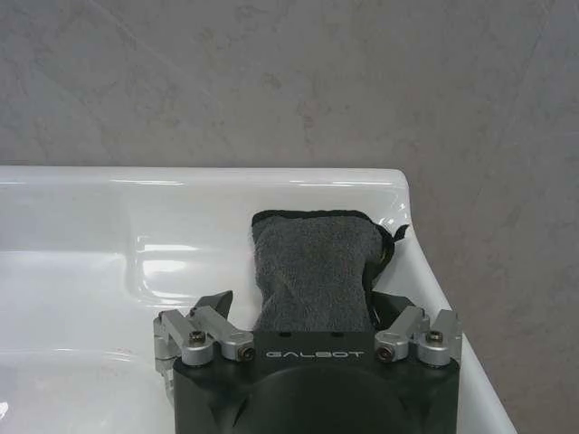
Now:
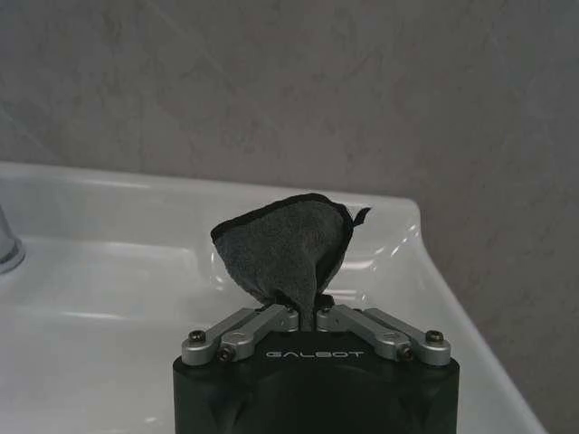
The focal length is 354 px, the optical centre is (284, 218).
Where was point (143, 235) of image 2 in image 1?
[60, 240]
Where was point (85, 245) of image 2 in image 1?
out of view
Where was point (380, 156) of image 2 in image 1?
[349, 117]
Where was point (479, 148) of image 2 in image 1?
[489, 94]
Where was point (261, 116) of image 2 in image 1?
[177, 75]
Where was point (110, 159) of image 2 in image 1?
[5, 149]
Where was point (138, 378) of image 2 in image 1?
out of view
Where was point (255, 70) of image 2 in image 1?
[155, 11]
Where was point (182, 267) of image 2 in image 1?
[106, 277]
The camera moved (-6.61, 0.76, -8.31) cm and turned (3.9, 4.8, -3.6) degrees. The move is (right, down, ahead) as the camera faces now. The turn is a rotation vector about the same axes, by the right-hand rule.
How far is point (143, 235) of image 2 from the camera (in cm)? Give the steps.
Match in image 1: (60, 240)
Lens distortion: small
Without the rotation = (60, 240) rotated by (-3.9, -4.8, 3.6) degrees = (13, 250)
Shift in x = 13 - 143 = -130 px
Pixels from centre = 13 - 284 = -271 px
Depth = (focal length * move right - pixels from centre * move ahead) / shift = (354 * (-6.61) - (-271) * (-8.31)) / (-130) = (-2339.94 - 2252.01) / (-130) = -4591.95 / (-130) = 35.3 cm
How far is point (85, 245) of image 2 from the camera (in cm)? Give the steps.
Match in image 1: out of view, so can't triangulate
Estimated depth ~ 34.2 cm
